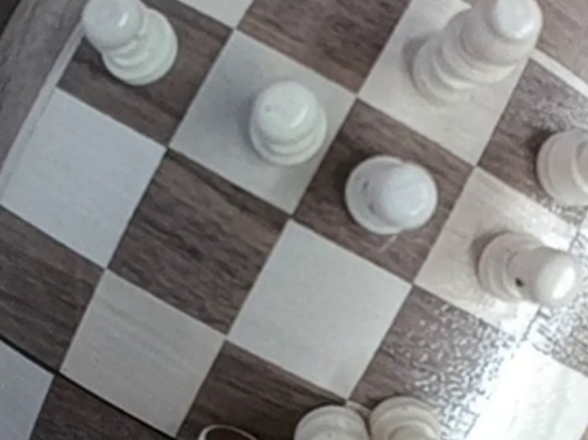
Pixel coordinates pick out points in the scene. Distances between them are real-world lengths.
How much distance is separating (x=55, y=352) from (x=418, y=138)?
96 mm

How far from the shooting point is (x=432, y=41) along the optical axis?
0.105 meters

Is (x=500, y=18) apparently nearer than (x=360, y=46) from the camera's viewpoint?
Yes

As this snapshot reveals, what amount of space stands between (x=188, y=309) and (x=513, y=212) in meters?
0.076

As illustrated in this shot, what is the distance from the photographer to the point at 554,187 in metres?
0.113

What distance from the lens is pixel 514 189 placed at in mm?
119

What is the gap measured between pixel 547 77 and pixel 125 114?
0.097 metres

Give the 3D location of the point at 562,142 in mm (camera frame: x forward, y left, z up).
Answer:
(109, -58, 17)

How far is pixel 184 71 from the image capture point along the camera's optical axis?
0.116 metres

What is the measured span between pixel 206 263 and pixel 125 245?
0.060 feet

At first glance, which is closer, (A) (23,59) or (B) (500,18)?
(B) (500,18)

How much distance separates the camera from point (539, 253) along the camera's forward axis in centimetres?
9.7

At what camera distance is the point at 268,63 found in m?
0.117

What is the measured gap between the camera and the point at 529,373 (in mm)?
120

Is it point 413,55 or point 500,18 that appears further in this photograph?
point 413,55

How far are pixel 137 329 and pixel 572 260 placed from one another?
0.301 feet

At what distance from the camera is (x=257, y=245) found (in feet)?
0.388

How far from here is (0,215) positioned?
0.117 m

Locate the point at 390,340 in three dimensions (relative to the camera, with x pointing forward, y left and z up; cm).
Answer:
(12.0, -2.1, -2.7)

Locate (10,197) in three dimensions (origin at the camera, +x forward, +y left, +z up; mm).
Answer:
(117, 66, 5)

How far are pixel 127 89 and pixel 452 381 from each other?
0.099 m
